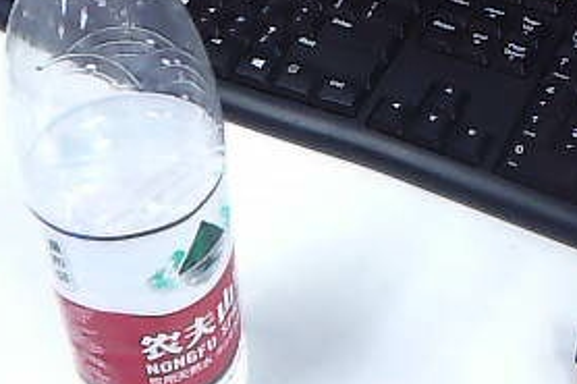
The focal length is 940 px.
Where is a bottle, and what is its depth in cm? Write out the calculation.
Pixel: (111, 84)
Opposite edges: (20, 151), (223, 125)
Span in the image = √((223 − 20)² + (151 − 125)²) = 205 px
True span ≈ 5.9 cm
Distance = focal length × true span / span in the image = 940 × 5.9 / 205 = 27.1 cm
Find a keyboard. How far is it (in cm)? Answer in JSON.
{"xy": [559, 102], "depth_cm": 44.3}
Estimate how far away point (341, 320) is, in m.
0.392
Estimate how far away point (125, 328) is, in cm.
30.2
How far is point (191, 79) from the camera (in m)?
0.264
